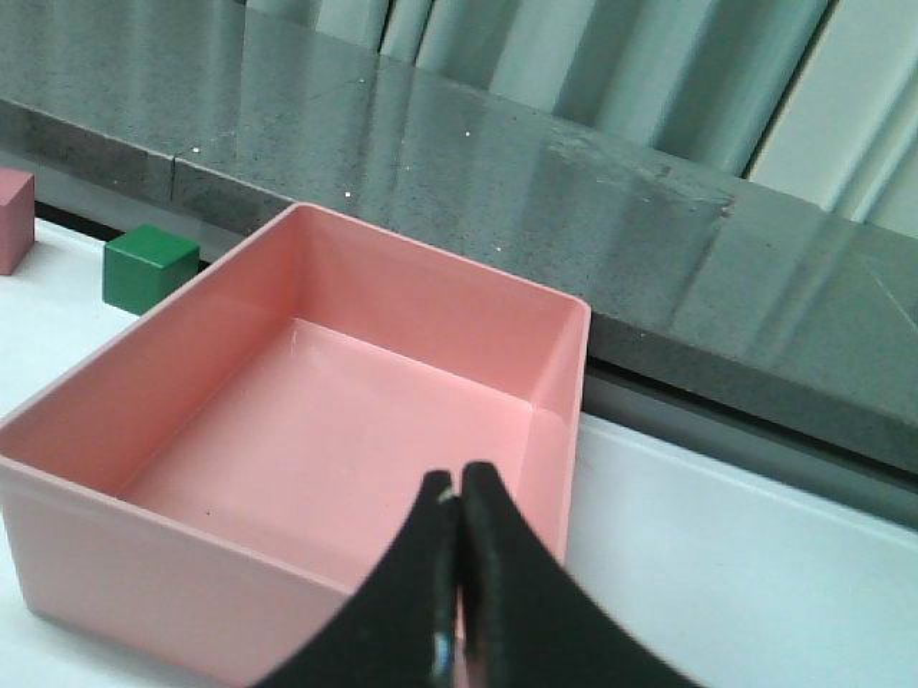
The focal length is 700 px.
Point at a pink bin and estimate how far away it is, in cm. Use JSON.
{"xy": [208, 483], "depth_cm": 40.7}
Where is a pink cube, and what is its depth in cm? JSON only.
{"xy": [17, 185], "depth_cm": 52.9}
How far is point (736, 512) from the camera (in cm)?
52.9
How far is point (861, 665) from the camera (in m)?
0.434
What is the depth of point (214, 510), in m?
0.392
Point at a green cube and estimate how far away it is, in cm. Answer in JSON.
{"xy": [148, 261], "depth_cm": 50.9}
